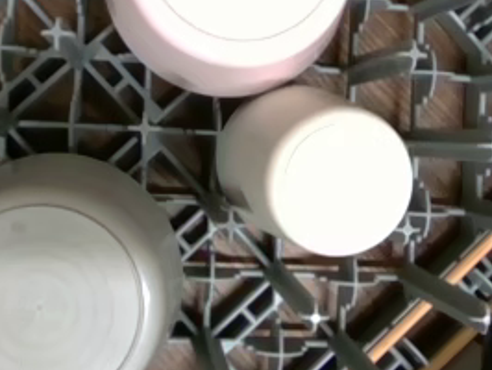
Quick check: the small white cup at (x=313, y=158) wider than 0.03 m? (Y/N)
Y
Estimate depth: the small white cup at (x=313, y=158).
The small white cup at (x=313, y=158) is at a depth of 22.3 cm.
